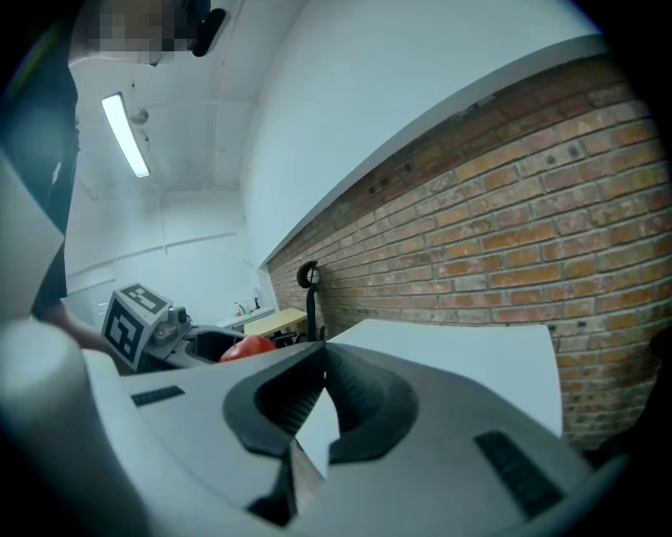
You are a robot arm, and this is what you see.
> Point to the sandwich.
I don't see the sandwich anywhere in the frame.
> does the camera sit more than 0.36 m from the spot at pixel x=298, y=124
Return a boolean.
true
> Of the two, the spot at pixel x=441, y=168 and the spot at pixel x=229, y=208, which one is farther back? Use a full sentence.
Of the spot at pixel x=441, y=168 and the spot at pixel x=229, y=208, the one with the larger depth is the spot at pixel x=229, y=208.
